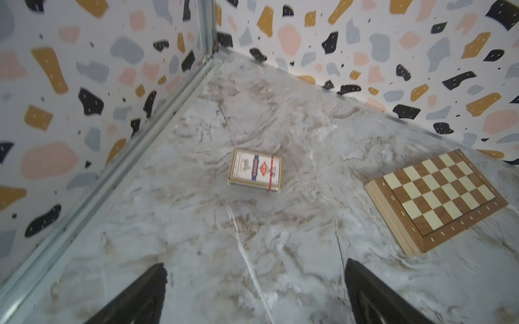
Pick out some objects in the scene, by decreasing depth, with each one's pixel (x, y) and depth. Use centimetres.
- wooden chess board: [424, 204], 30.9 cm
- playing card box: [251, 169], 30.4 cm

